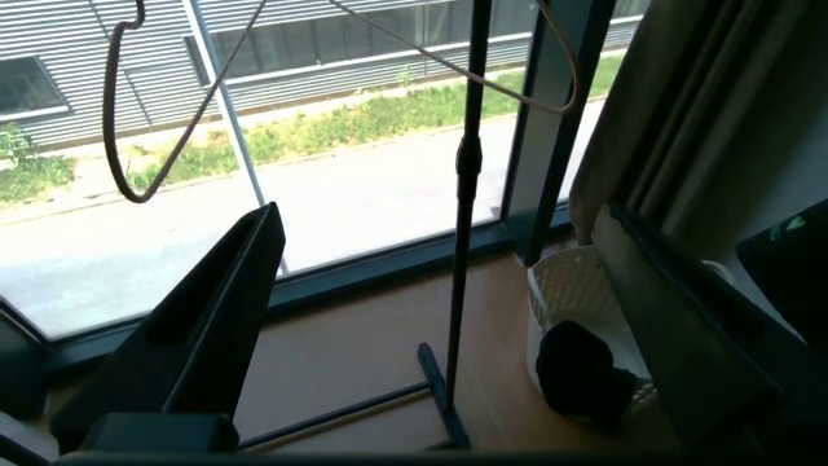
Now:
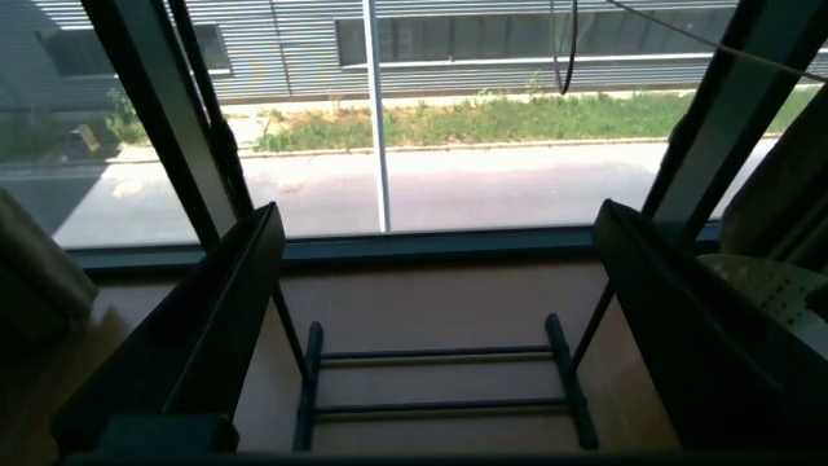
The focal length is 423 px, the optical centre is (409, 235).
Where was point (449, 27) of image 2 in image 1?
[310, 31]
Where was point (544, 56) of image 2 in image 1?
[409, 49]
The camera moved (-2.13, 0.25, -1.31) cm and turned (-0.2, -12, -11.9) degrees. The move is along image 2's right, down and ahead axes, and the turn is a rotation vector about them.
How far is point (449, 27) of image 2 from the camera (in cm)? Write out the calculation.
In image 1: (310, 31)
Lens distortion: small
Corrected for the turn = (310, 31) rotated by (0.2, 12, 11.9) degrees = (443, 26)
Disparity in x = 443 - 449 = -6 px, too small to triangulate
Depth: about 112.6 cm
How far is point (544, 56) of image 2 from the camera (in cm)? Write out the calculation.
In image 1: (409, 49)
Lens distortion: small
Corrected for the turn = (409, 49) rotated by (0.2, 12, 11.9) degrees = (539, 55)
Disparity in x = 539 - 544 = -5 px, too small to triangulate
Depth: about 119.3 cm
